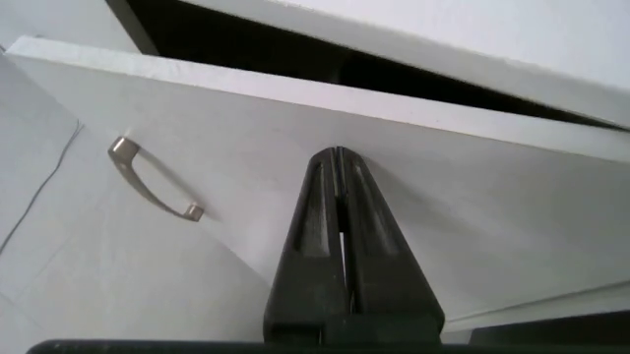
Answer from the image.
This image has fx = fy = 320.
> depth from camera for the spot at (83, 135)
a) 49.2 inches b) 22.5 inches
a)
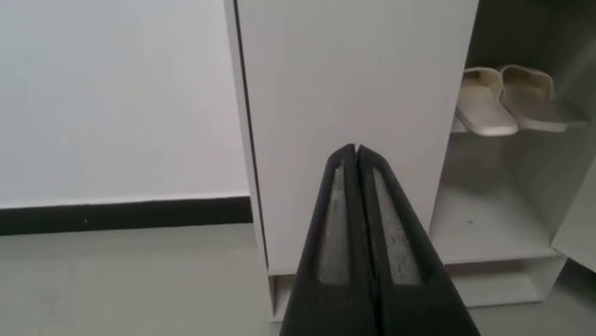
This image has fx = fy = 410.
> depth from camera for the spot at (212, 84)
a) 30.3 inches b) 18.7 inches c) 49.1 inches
a)
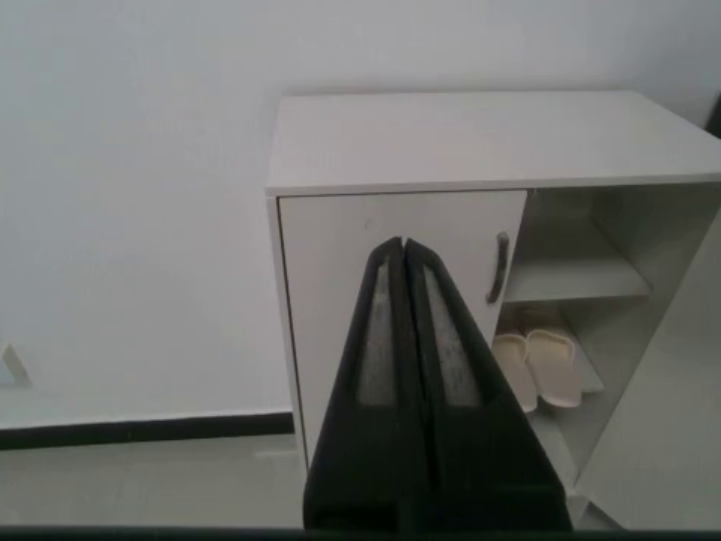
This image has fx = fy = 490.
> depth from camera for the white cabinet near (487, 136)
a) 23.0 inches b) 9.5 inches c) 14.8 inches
a)
